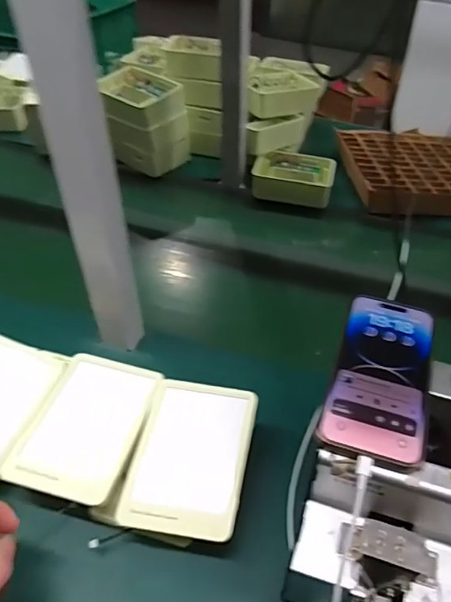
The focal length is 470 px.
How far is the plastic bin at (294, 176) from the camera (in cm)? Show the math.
Edges: (251, 171), (333, 185)
True size across the line of sight ≈ 15.8 cm
Apparent size = √((333 − 251)² + (185 − 171)²) = 83 px
Distance from the camera = focal length × true size / apparent size = 470 × 15.8 / 83 = 89.5 cm
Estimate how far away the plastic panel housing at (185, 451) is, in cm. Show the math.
Edges: (201, 383), (171, 534)
True size across the line of sight ≈ 14.2 cm
Apparent size = √((201 − 171)² + (534 − 383)²) = 154 px
Distance from the camera = focal length × true size / apparent size = 470 × 14.2 / 154 = 43.3 cm
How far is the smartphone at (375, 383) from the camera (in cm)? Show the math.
Edges: (404, 305), (367, 455)
True size across the line of sight ≈ 12.7 cm
Apparent size = √((404 − 367)² + (455 − 305)²) = 154 px
Distance from the camera = focal length × true size / apparent size = 470 × 12.7 / 154 = 38.8 cm
